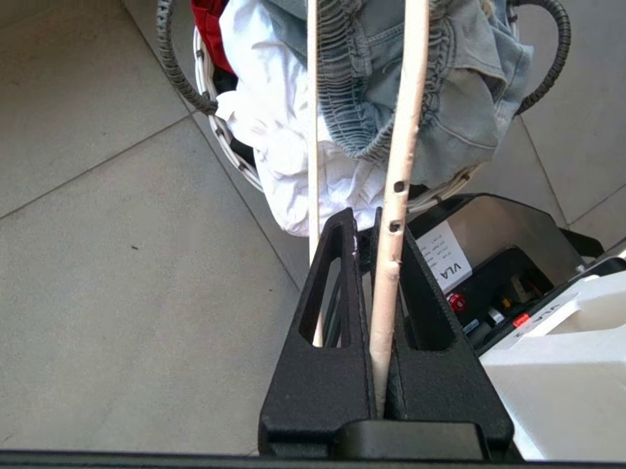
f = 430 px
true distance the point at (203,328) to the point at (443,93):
23.8 in
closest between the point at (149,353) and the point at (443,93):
The point at (443,93)
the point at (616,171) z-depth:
39.1 in
